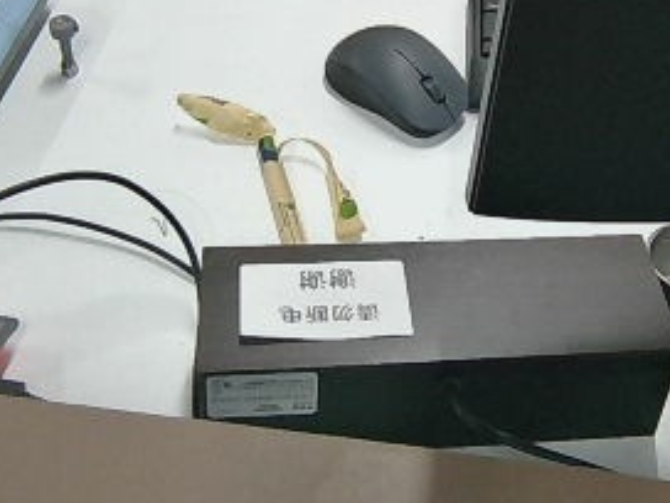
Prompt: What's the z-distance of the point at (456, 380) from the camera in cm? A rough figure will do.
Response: 53

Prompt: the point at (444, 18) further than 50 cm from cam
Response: yes

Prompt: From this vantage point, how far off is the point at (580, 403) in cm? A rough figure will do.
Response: 55

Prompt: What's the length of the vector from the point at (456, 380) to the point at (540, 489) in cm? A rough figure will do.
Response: 11

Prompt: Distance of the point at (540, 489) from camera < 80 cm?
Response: yes

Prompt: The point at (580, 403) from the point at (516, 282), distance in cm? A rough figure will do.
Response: 7

